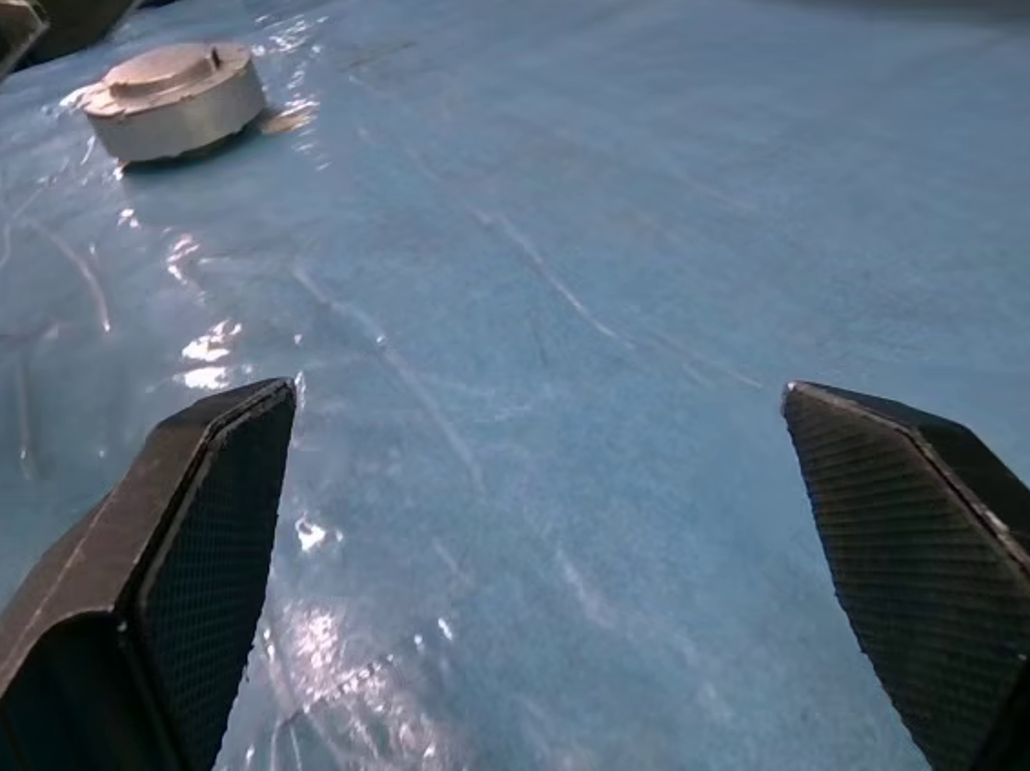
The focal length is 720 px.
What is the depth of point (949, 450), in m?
0.074
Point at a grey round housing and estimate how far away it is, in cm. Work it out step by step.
Position in the image: (177, 99)
Edge pixels: (94, 130), (254, 69)
Size in the image = sqrt((254 - 94)**2 + (130 - 69)**2) = 171 px
Physical size ~ 9.1 cm
Depth = focal length * physical size / size in the image = 720 * 9.1 / 171 = 38.3 cm
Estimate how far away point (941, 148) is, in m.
0.247
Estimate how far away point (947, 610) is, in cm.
6.9
